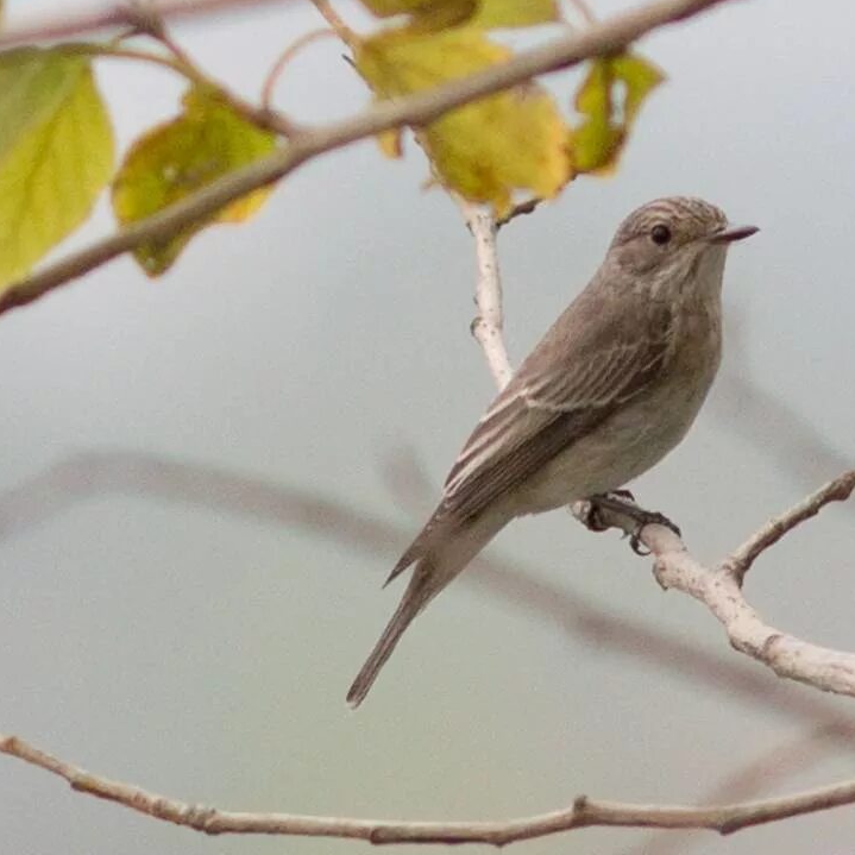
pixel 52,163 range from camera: 25 cm.
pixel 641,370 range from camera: 54 cm.
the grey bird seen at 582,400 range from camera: 53 cm.
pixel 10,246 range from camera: 25 cm.
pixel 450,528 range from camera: 52 cm.
